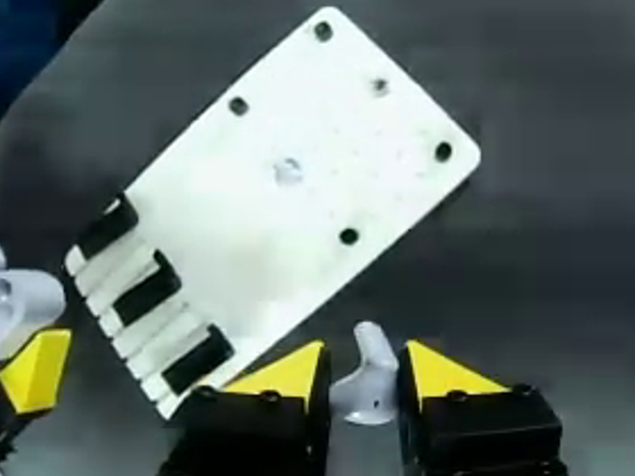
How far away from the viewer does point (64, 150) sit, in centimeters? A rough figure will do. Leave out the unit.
38
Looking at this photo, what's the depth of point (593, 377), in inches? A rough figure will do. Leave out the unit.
11
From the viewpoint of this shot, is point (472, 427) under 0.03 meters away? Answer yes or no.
no
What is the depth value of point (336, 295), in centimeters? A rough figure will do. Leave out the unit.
31
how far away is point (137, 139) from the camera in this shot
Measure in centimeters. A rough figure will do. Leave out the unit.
36
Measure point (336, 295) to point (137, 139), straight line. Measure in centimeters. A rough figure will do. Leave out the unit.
20
